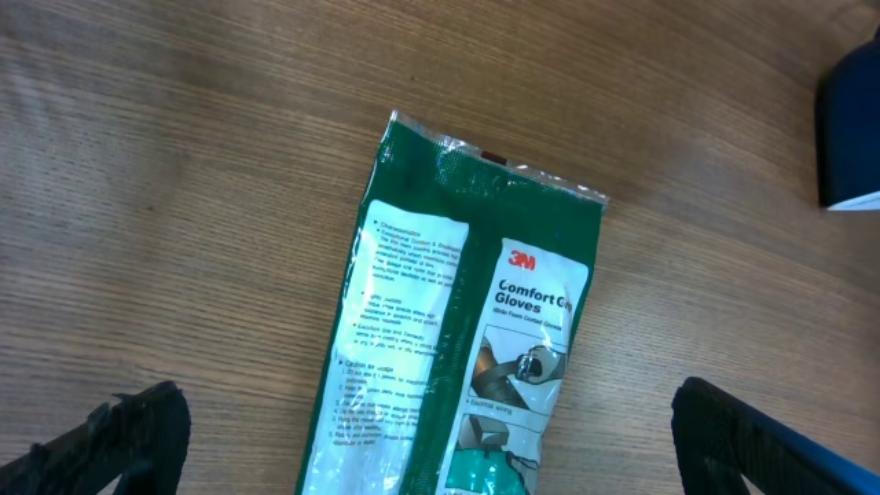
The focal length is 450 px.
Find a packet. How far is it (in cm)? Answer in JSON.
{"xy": [469, 270], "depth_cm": 22.9}
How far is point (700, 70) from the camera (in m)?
0.305
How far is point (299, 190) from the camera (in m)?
0.218
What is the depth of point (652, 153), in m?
0.289
